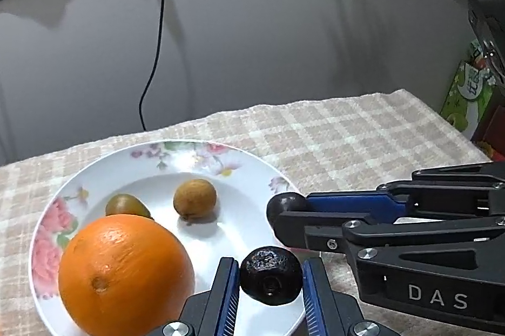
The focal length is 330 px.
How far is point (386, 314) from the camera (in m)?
0.19
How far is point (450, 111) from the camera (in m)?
0.76
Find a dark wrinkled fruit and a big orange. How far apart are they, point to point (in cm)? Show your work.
Dark wrinkled fruit: at (270, 274), depth ≈ 11.9 cm
Big orange: at (125, 280), depth ≈ 11.5 cm
Difference across the image ≈ 5.6 cm
Depth difference = 11.9 − 11.5 = 0.4 cm
Distance = √(difference across the image² + depth difference²) = √(5.6² + 0.4²) = 5.6 cm
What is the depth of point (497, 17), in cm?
6.6
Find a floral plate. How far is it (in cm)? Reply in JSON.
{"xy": [169, 158], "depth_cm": 24.4}
